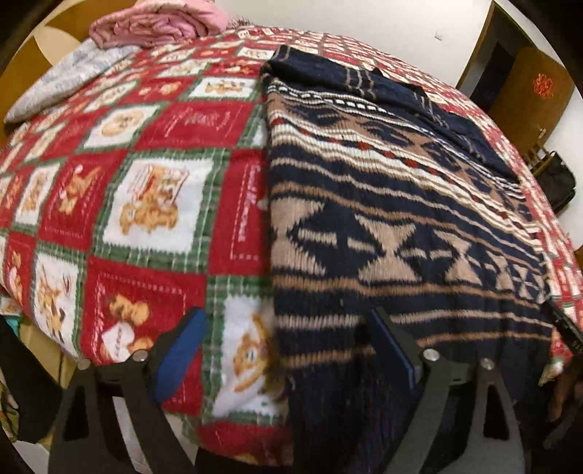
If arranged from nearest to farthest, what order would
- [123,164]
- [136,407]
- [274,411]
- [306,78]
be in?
[136,407] < [274,411] < [123,164] < [306,78]

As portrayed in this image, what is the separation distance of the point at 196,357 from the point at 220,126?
179 mm

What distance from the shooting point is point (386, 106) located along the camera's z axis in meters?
0.236

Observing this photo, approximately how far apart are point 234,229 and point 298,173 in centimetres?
5.1

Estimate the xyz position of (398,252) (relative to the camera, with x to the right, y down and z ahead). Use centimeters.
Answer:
(7.2, 0.2, 12.8)

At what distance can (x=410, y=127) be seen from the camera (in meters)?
0.203

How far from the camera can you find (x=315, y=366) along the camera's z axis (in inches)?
3.68

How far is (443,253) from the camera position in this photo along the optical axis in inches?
5.23

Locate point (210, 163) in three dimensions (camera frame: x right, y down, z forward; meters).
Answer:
(-0.053, -0.061, 0.145)

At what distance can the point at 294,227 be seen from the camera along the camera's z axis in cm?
11.4

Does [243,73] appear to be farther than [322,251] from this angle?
Yes

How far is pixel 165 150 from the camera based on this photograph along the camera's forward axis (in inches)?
5.85

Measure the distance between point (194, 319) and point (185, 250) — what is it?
46 mm

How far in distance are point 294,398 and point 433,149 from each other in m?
0.267

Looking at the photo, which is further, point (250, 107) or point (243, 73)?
point (243, 73)

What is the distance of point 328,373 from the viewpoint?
9.4cm

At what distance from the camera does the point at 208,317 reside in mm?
113

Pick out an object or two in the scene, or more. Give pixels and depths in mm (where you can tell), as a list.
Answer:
- grey pillow (69,80)
- door (528,95)
- knitted sweater (394,204): 141 mm
